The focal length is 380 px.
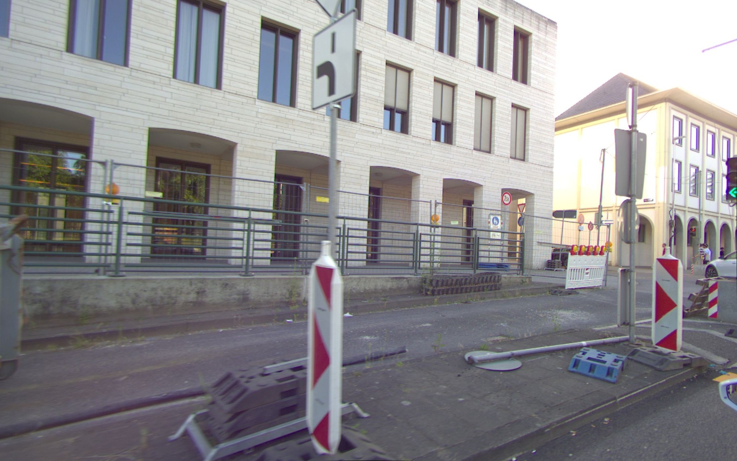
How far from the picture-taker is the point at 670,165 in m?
27.2

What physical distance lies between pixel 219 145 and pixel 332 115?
11.5 m

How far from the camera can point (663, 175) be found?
84.6ft

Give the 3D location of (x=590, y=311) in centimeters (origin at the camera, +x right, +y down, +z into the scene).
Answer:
(448, 153, 775)

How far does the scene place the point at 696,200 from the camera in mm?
28381

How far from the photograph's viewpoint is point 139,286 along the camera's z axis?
5.93m

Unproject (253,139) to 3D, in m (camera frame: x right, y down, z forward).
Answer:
(-3.75, -2.87, 12.03)

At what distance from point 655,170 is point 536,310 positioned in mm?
25023

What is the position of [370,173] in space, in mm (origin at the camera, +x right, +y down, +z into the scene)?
(-21, -2593, 16900)

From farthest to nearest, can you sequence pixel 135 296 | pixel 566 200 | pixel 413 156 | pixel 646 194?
1. pixel 566 200
2. pixel 646 194
3. pixel 413 156
4. pixel 135 296

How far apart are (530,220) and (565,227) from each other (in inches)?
588

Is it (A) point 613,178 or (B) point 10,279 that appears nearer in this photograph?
(B) point 10,279

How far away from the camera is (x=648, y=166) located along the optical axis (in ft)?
86.7

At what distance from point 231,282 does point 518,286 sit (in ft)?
23.9

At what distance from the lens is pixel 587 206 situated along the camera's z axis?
2994cm

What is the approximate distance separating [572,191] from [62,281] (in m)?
33.5

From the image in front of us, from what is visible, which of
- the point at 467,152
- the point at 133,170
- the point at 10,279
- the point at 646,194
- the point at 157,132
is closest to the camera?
the point at 10,279

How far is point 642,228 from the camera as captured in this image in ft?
102

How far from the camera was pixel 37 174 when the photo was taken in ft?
66.2

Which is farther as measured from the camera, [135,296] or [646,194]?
[646,194]

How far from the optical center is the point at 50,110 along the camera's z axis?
10053 mm

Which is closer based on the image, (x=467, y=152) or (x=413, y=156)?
(x=413, y=156)

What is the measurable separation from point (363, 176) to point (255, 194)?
161 inches
